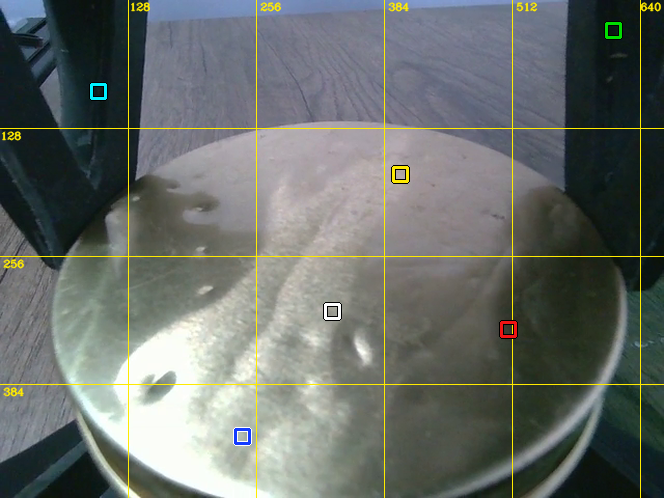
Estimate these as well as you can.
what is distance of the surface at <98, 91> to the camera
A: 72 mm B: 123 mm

A

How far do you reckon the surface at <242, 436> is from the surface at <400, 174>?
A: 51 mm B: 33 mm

A

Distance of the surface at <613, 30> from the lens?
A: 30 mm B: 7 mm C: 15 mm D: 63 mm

D

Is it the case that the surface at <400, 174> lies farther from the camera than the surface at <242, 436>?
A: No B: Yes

B

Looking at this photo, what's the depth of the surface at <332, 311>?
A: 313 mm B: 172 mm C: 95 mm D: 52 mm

D

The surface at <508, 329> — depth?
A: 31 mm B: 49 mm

B

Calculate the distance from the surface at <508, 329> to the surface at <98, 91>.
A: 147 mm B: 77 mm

B

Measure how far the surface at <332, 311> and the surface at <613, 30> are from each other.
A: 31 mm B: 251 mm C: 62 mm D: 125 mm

C

